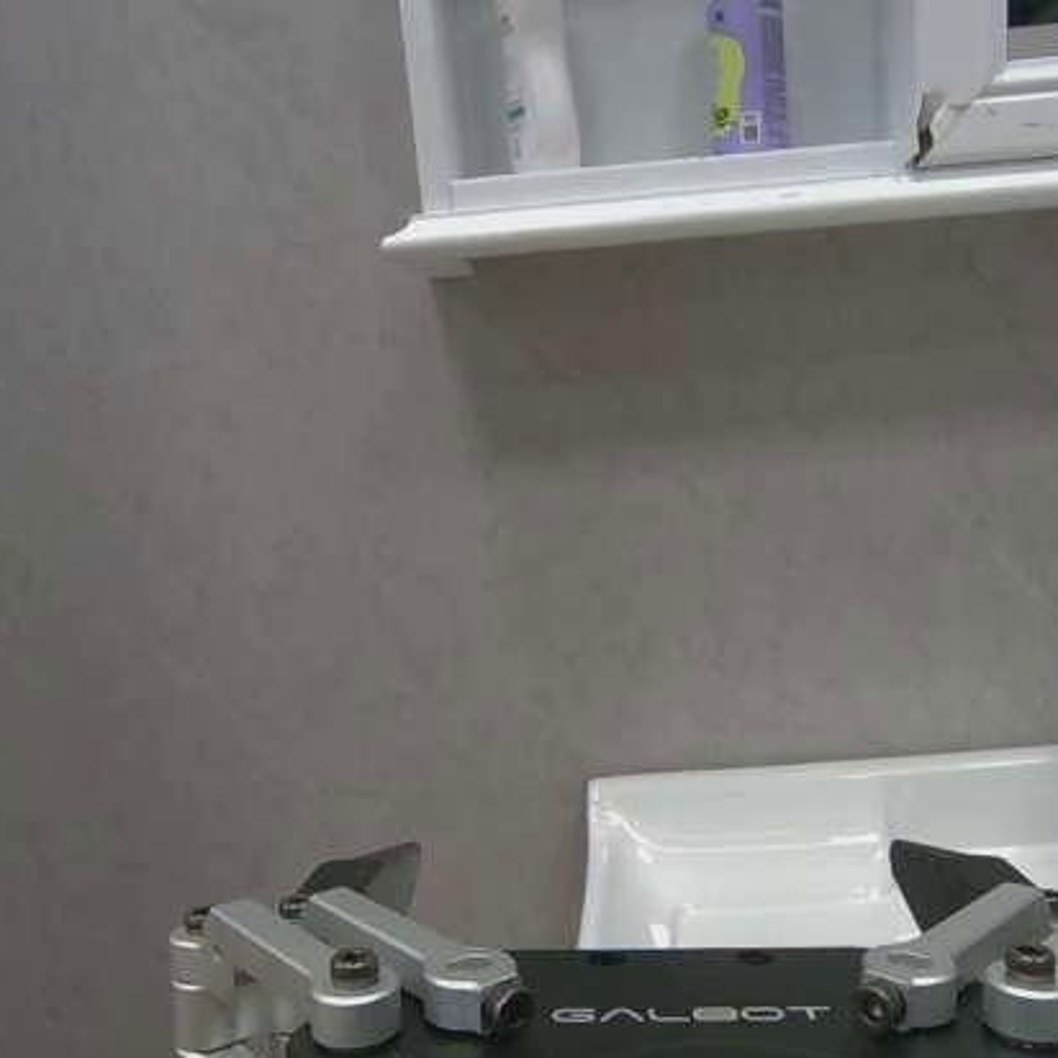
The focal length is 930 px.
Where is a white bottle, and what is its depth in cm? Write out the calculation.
Pixel: (540, 109)
Edge pixels: (506, 86), (570, 81)
Apparent span = √((570 − 506)² + (86 − 81)²) = 64 px
True span ≈ 3.7 cm
Depth = focal length × true span / apparent span = 930 × 3.7 / 64 = 53.8 cm
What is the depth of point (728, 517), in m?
0.64
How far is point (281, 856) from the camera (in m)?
0.72
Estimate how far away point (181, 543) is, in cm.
65.9
